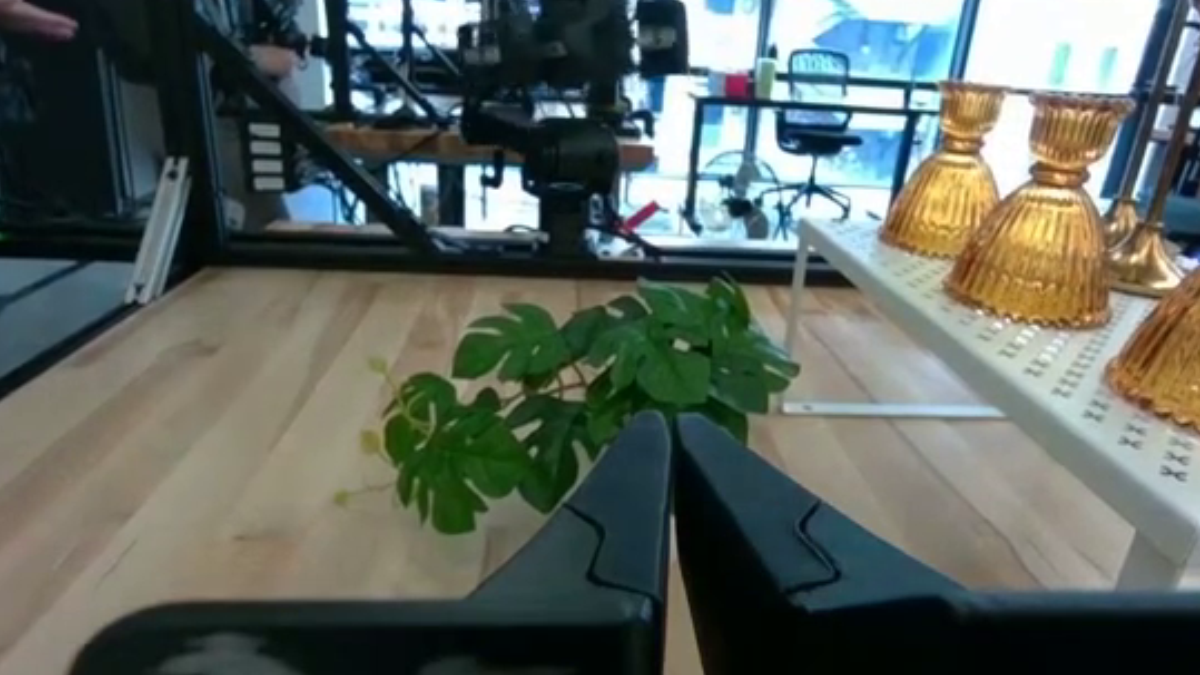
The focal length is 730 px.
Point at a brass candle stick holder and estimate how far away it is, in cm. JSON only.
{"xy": [1027, 275], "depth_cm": 30.0}
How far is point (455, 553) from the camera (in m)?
0.35
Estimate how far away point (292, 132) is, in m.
0.72
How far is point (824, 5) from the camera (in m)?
3.34
